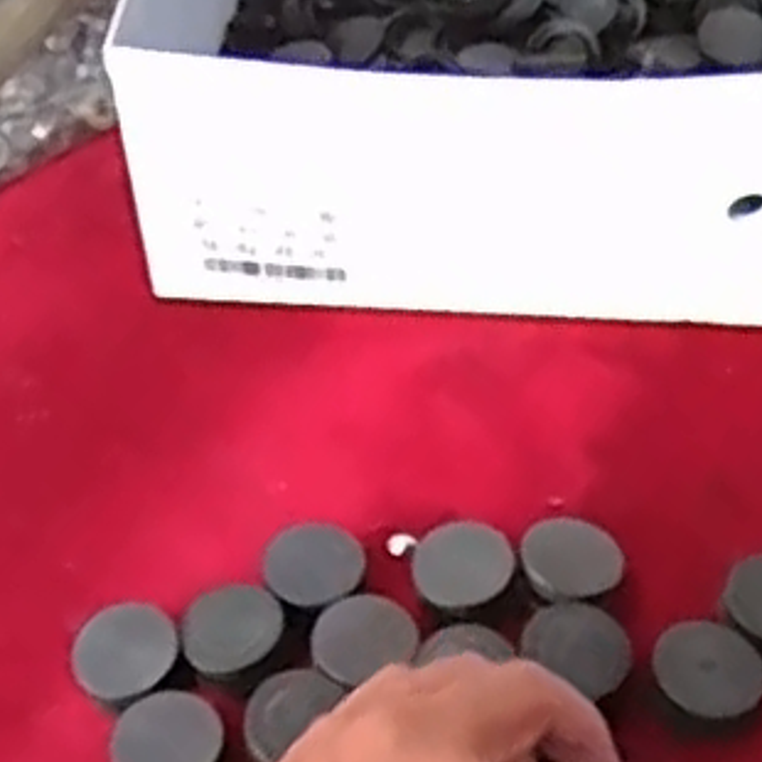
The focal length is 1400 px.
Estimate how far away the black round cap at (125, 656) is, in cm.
44.1
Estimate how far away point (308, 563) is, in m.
0.45
